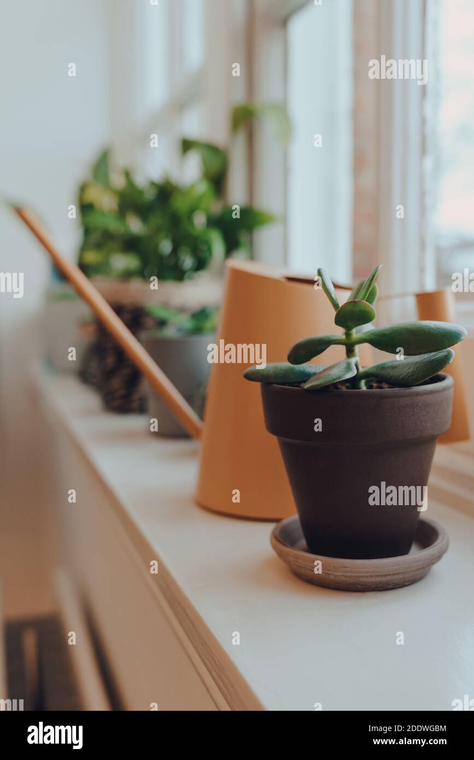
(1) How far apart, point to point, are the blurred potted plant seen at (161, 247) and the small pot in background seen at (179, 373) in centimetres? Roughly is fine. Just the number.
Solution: 24
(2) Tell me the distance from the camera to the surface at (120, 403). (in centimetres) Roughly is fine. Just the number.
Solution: 121
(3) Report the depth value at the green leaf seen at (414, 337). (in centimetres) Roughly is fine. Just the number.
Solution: 59
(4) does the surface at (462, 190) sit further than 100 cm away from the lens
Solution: No.
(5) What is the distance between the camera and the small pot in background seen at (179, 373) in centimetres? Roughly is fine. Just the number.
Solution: 101
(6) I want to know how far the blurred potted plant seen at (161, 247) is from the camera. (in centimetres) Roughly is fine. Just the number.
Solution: 121
